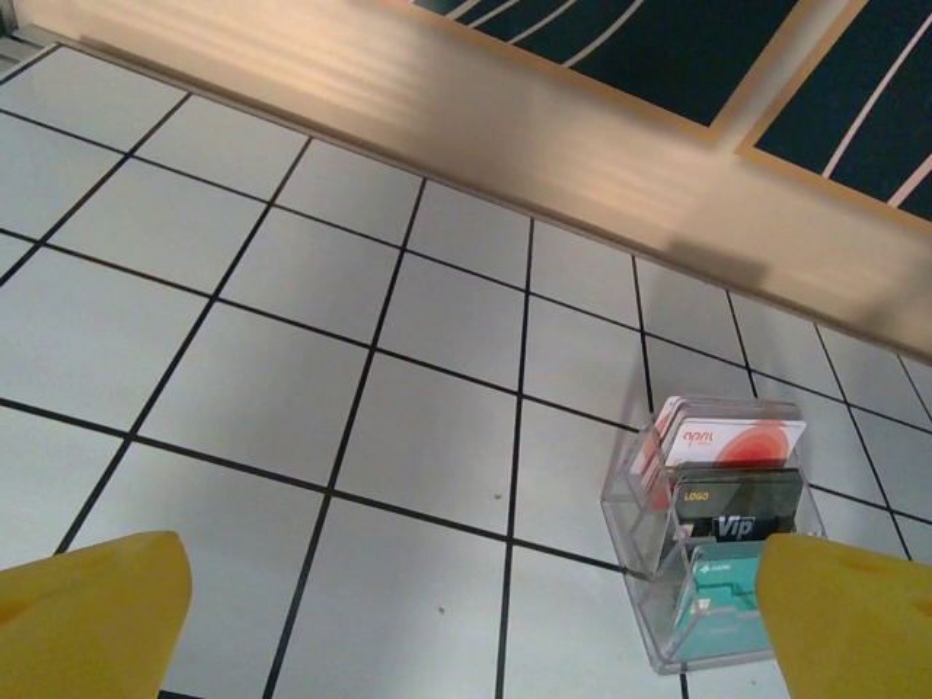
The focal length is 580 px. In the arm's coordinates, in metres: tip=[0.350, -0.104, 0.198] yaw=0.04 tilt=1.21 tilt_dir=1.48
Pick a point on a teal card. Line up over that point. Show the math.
Teal card: at (723, 603)
Going straight down, the gripper lands: below the image
Error right in the image ≈ 0.193 m
Error up in the image ≈ 0.062 m
Image right, in the arm's axes = (cos(yaw), sin(yaw)) = (cos(0.04), sin(0.04)) = (0.999, 0.040)
Image up, in the arm's axes = (-sin(yaw), cos(yaw)) = (-0.040, 0.999)
Move = error right × image right + error up × image up = 0.193 × (0.999, 0.040) + 0.062 × (-0.040, 0.999) = (0.190, 0.070) m
New position = tip + move = (0.350, -0.104) + (0.190, 0.070) = (0.540, -0.034) m
Length of the move = √(0.190² + 0.070²) = 0.202 m
Lined up to begin with (within 0.02 m)? 0.202 ≥ 0.02, so no
